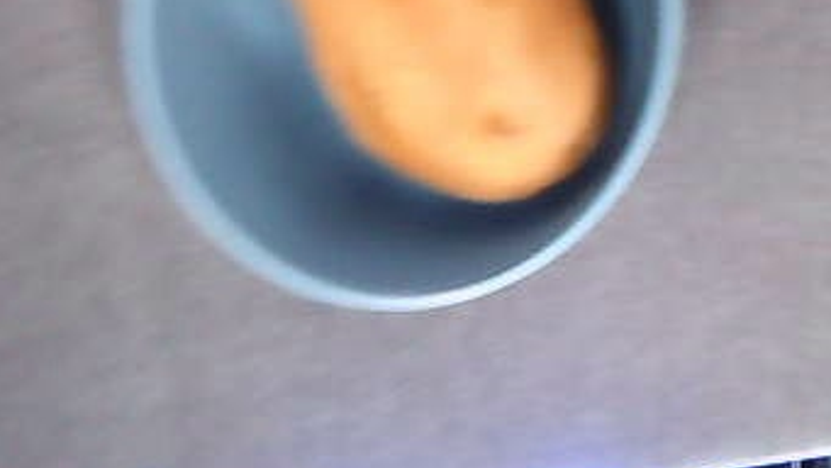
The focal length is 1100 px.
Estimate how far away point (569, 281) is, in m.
0.29
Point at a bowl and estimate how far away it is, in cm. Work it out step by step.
Position in the image: (235, 76)
Edges: (123, 18), (681, 18)
Apparent size = 681 - 123 = 558 px
Physical size ≈ 12.2 cm
Depth = focal length · physical size / apparent size = 1100 · 12.2 / 558 = 24.1 cm
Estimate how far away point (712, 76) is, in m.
0.28
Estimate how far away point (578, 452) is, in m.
0.30
